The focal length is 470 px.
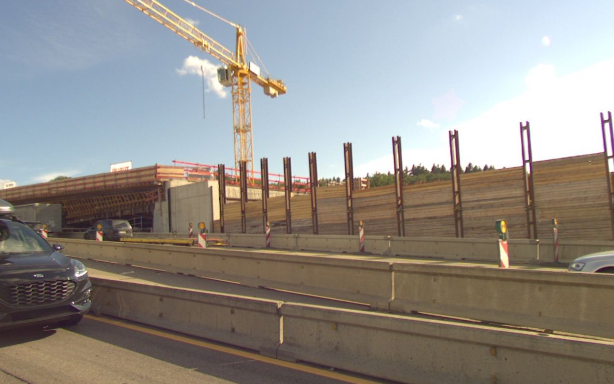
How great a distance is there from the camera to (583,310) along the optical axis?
6.25 meters

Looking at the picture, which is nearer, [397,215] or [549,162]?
[549,162]

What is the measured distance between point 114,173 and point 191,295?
116ft

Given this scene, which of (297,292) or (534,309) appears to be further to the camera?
(297,292)

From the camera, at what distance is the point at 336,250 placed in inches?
905

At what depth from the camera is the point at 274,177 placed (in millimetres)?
47650

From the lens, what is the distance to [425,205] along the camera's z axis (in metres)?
25.6

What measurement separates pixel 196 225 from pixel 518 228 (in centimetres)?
2287

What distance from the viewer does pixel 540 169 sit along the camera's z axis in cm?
2266

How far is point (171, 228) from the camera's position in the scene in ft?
125

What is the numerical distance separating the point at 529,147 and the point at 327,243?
33.2 feet

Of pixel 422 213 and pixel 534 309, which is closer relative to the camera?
pixel 534 309

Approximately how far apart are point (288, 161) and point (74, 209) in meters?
30.5

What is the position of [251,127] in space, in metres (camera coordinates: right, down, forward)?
(-8.57, -9.45, 72.25)

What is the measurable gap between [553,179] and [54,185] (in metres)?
45.3

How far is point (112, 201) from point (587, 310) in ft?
148

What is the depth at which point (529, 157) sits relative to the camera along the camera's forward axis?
22.9 metres

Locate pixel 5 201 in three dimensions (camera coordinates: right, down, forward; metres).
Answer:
(-36.65, 0.99, 54.48)

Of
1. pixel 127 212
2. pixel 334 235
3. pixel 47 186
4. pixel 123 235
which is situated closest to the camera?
pixel 334 235

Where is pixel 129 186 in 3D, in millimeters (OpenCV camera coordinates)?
(-15435, -509, 40093)

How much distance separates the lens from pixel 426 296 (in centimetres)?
767

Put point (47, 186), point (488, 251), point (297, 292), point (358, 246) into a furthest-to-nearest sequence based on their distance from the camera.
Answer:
1. point (47, 186)
2. point (358, 246)
3. point (488, 251)
4. point (297, 292)

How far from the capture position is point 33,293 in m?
6.12
